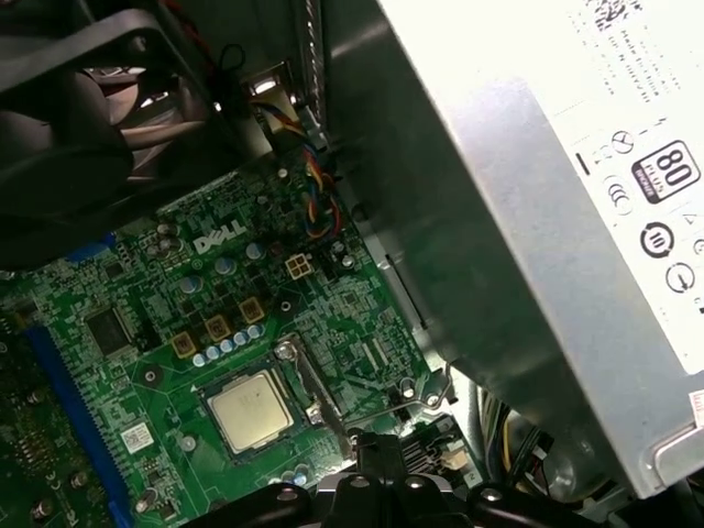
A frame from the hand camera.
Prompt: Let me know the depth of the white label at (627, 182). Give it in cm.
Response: I'd estimate 8.1 cm.

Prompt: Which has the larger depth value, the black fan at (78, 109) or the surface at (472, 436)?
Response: The more distant is the surface at (472, 436).

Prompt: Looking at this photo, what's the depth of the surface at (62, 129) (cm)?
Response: About 10.7 cm from the camera.

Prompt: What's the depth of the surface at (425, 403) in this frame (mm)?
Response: I'd say 219 mm.

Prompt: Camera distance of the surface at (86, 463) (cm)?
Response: That's 19.8 cm.

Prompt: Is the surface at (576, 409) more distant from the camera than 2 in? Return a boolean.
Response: True

